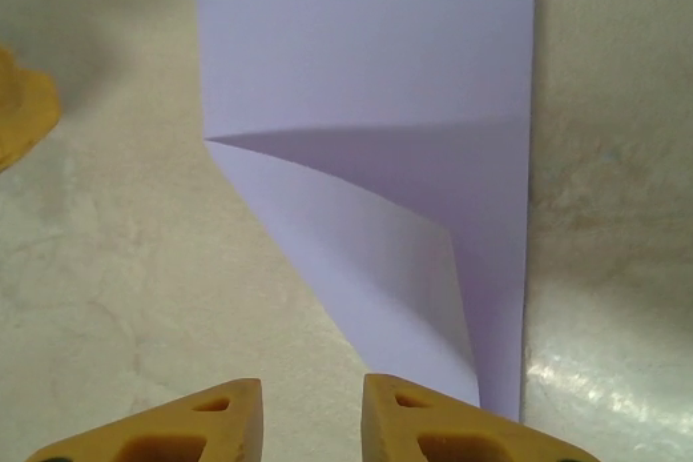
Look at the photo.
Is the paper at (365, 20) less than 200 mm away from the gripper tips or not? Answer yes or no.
yes

